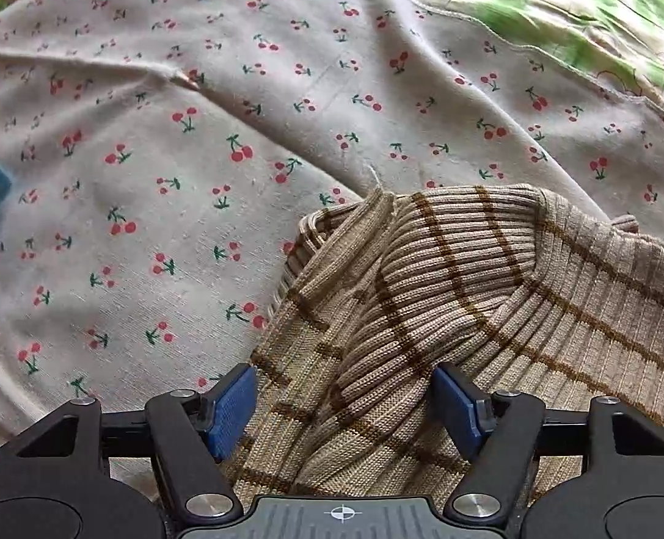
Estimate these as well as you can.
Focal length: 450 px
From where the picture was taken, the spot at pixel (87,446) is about 2.7 inches away.
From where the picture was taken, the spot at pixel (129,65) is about 9.9 inches away.
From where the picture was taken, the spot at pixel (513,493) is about 2.4 inches away.
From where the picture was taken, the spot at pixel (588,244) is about 7.0 inches away.
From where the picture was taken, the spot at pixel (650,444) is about 2.6 inches away.
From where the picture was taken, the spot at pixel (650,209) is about 10.0 inches away.
